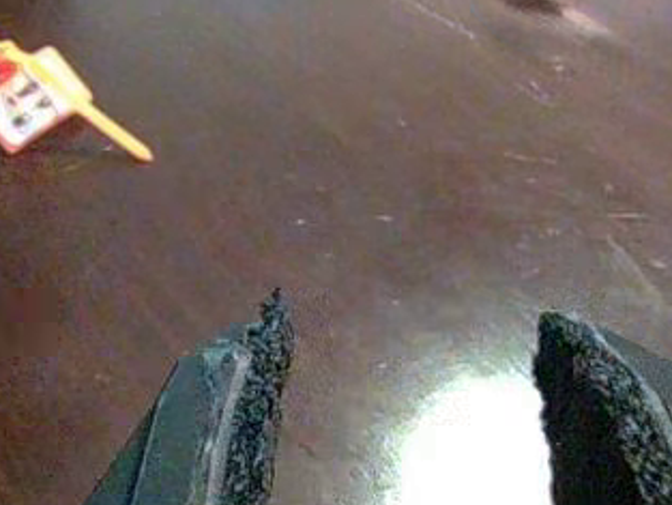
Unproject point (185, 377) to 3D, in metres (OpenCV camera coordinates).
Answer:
(-0.016, 0.013, 0.094)

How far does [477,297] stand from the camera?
0.158 meters

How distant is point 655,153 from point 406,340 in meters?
0.085

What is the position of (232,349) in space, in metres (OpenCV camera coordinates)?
(-0.012, 0.011, 0.100)

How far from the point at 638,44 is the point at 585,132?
0.050 meters

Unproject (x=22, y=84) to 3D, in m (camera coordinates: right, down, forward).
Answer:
(-0.064, -0.034, 0.176)

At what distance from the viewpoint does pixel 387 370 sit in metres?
0.144

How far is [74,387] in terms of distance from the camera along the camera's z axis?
0.136 metres

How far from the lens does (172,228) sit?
0.164 m

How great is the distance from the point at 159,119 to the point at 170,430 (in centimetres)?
11.5

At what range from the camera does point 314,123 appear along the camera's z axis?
7.58 inches

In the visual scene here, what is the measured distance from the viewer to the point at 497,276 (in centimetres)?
16.2

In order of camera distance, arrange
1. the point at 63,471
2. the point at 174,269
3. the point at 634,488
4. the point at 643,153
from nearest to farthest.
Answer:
the point at 634,488, the point at 63,471, the point at 174,269, the point at 643,153

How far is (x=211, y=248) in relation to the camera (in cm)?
16.2

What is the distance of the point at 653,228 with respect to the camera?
17.6 cm

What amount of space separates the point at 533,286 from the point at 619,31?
0.109 m

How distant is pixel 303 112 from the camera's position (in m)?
0.195

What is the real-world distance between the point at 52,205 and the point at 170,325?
39mm

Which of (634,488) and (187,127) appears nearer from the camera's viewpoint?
(634,488)

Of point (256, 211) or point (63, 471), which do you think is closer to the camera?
point (63, 471)

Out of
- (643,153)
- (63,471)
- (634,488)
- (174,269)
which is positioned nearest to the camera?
(634,488)

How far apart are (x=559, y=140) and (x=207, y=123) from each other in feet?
0.257

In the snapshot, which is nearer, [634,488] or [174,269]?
[634,488]
